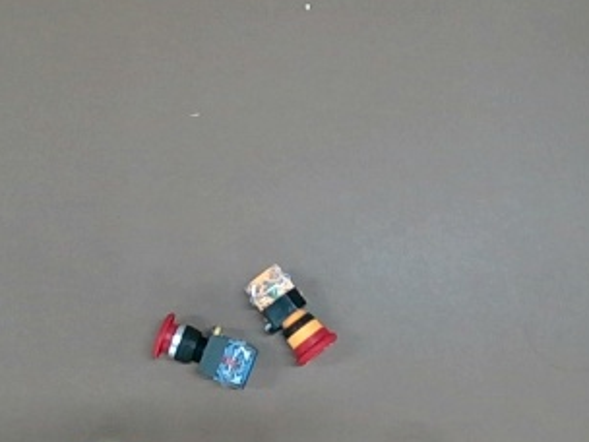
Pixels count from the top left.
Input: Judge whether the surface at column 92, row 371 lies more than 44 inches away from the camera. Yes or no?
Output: No.
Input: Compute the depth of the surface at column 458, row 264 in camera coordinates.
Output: 60.9 centimeters.
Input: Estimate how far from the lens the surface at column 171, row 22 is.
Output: 64.0 centimeters.
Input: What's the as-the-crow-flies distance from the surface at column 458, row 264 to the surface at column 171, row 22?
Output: 30.8 centimeters.
